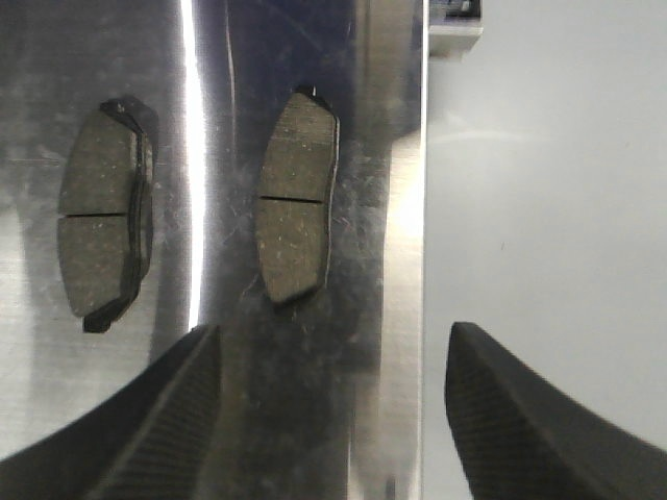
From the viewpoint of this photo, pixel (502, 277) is 0.911 meters away.
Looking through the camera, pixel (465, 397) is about 0.101 meters away.
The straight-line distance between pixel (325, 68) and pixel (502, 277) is 0.732 meters.
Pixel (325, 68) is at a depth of 0.262 meters.
